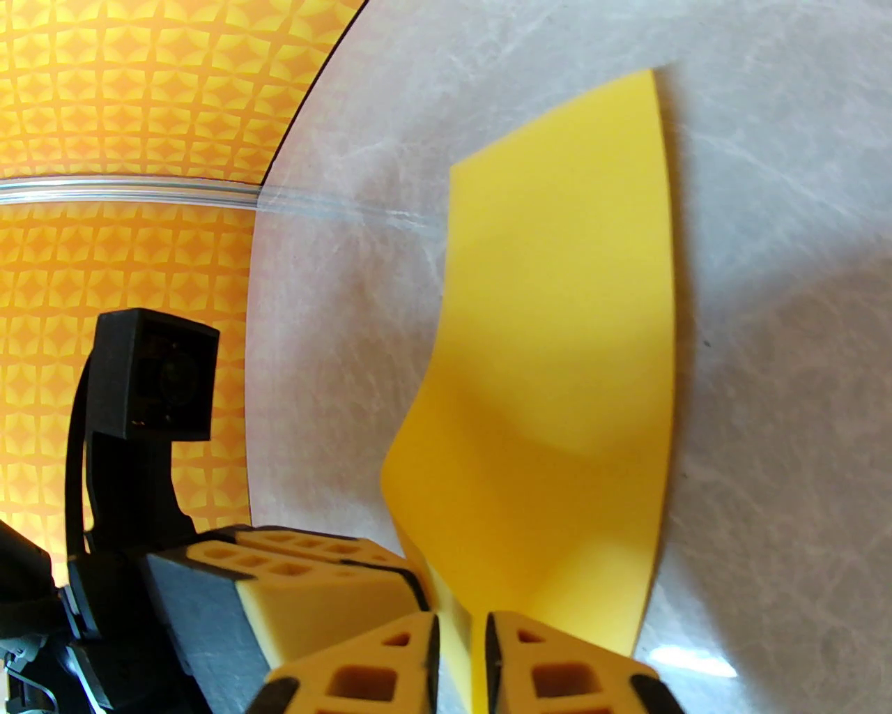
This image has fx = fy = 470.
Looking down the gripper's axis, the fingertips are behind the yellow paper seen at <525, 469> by 5.2 cm.
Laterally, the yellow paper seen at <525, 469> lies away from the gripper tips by 1.9 cm right.
